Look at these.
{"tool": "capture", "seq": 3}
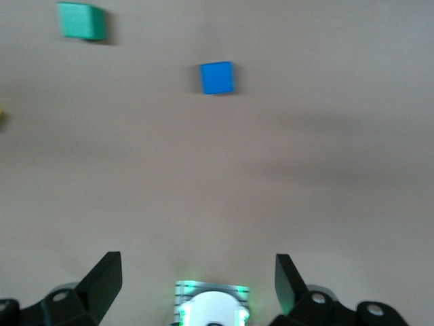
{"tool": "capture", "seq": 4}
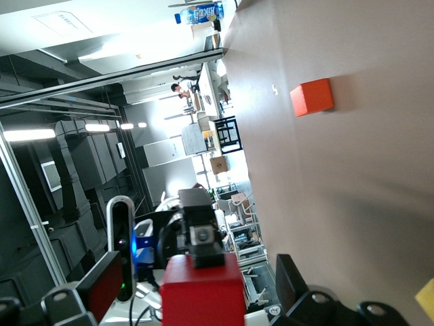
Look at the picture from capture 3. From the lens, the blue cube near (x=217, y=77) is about 0.441 m away.
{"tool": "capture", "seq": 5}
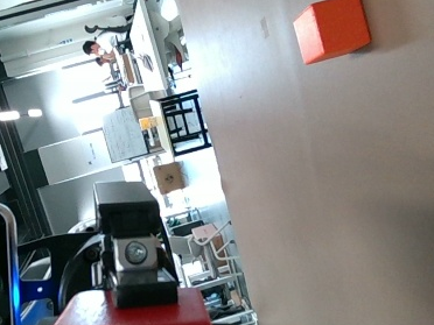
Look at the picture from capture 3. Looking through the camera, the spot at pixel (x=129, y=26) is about 0.455 m away.
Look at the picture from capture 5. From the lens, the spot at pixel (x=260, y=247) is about 1.122 m away.
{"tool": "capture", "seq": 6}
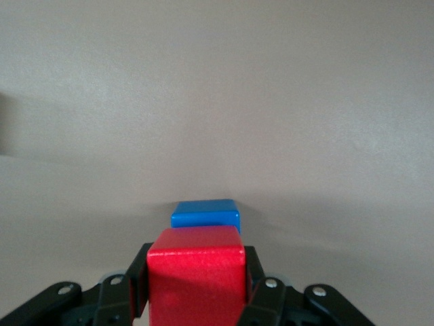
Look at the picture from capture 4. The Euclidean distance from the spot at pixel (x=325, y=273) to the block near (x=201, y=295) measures 0.596 m.
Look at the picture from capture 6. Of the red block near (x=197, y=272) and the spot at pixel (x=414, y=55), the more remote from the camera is the spot at pixel (x=414, y=55).
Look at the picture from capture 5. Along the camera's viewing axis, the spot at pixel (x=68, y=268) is 0.240 m out.
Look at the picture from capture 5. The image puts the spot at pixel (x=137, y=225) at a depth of 0.167 m.
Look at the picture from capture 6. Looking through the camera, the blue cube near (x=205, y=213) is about 0.190 m away.
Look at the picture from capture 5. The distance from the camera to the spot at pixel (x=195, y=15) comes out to 1.149 m.
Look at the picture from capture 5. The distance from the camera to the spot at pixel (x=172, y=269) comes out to 0.174 m.
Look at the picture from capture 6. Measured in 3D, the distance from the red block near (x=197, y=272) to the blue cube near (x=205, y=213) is 0.062 m.
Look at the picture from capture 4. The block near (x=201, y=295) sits 0.149 m from the camera.
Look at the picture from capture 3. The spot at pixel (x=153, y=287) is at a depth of 0.708 m.
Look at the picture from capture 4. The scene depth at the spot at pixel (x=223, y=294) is 0.149 m.
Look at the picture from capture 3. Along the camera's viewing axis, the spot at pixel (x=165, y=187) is 0.582 m out.
